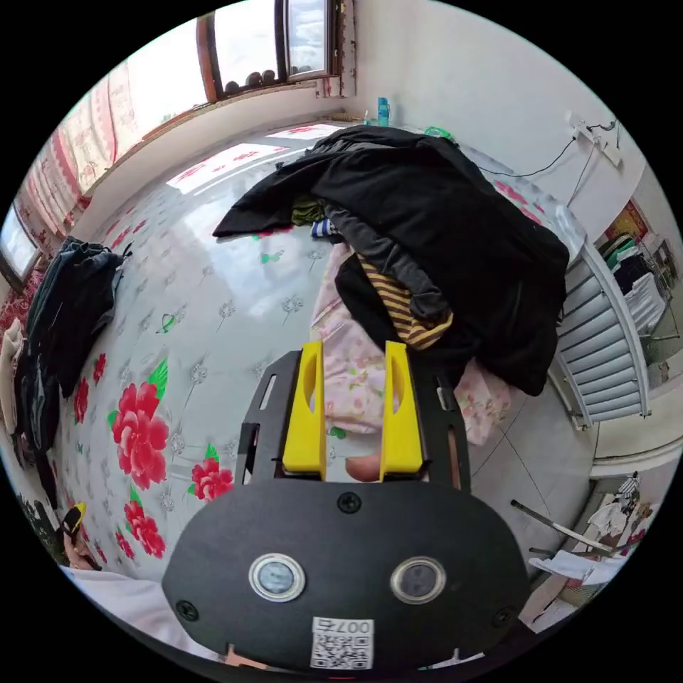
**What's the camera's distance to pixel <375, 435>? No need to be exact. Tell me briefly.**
Estimated at 0.23m.

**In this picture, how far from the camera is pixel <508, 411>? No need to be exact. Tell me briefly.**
Close to 0.25m.

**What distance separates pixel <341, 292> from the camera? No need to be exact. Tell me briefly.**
The camera is 0.29m from pixel <341, 292>.

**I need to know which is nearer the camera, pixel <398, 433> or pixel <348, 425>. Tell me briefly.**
That would be pixel <398, 433>.

